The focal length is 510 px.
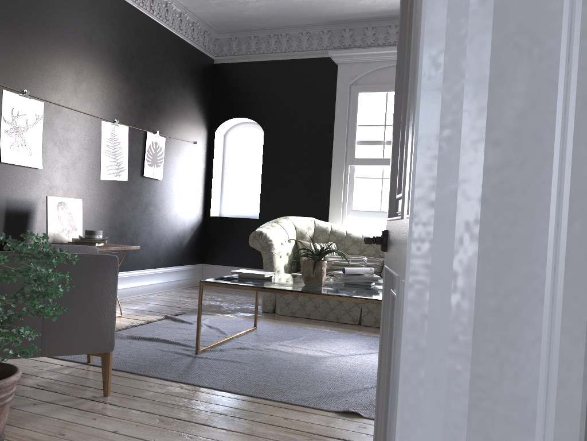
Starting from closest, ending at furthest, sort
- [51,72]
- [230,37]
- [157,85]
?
[51,72] < [157,85] < [230,37]

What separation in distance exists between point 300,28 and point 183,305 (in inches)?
169

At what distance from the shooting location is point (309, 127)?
7408mm

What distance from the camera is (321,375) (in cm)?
348

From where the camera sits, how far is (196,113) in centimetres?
756

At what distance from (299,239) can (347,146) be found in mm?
1606

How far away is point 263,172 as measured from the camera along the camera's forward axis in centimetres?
765

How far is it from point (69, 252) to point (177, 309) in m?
3.53

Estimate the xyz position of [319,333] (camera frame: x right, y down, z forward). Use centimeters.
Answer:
(25, 98, 486)

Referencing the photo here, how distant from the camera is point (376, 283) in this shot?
4.37 meters

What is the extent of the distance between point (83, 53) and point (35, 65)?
687mm

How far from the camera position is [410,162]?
1281 millimetres

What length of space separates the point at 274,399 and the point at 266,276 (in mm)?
1283

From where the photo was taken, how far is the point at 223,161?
822cm

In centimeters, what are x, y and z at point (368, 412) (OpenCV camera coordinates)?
(42, 101, 284)

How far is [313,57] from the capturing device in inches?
291

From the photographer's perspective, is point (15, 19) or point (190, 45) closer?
point (15, 19)

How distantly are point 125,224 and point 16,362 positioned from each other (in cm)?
296

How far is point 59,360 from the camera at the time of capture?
11.5ft

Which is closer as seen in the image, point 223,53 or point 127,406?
point 127,406

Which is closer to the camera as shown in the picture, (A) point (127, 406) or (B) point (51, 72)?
(A) point (127, 406)

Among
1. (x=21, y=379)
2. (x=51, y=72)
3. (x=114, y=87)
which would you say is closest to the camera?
(x=21, y=379)

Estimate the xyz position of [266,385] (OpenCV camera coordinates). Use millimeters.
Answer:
(-172, 974, 3212)
